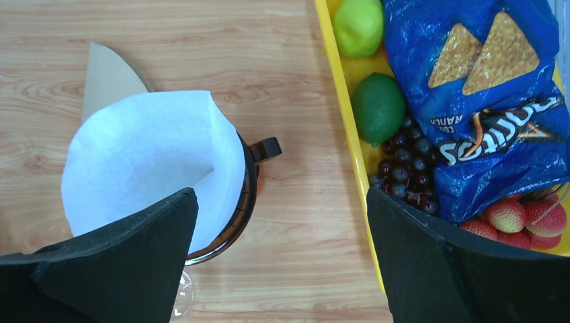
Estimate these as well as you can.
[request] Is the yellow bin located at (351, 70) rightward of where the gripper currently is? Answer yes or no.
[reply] Yes.
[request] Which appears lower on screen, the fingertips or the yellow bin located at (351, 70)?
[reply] The fingertips.
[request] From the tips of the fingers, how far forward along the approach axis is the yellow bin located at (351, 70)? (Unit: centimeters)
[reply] Roughly 25.5 centimeters.
